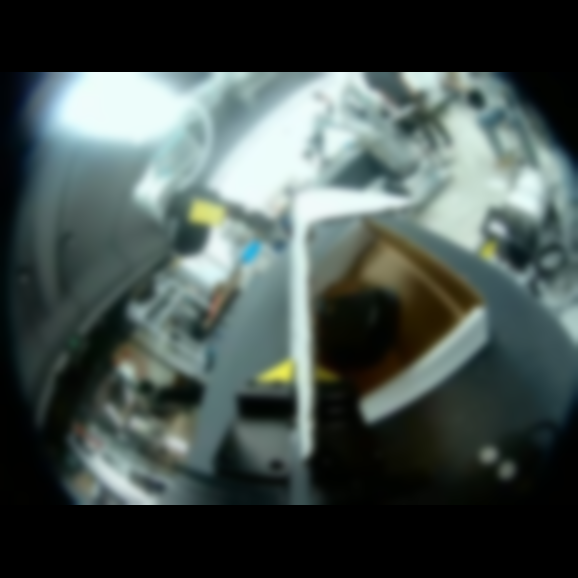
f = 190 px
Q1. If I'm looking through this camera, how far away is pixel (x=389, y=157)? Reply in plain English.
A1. The depth is 130.4 cm.

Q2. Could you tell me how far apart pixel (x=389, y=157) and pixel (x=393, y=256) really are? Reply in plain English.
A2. It comes to 184.9 cm.

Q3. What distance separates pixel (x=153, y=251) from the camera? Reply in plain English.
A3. Its depth is about 327.1 cm.

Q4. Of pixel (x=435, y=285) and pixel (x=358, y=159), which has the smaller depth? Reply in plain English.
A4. Closer: pixel (x=435, y=285)

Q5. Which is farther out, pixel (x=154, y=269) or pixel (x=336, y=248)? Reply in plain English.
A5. Pixel (x=154, y=269) is farther.

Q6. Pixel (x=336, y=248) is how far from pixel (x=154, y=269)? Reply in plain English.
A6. The distance is about 455.4 cm.

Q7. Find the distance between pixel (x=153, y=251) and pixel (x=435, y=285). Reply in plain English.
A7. About 466.9 cm apart.

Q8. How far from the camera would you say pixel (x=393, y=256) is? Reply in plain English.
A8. Approximately 20.4 cm.

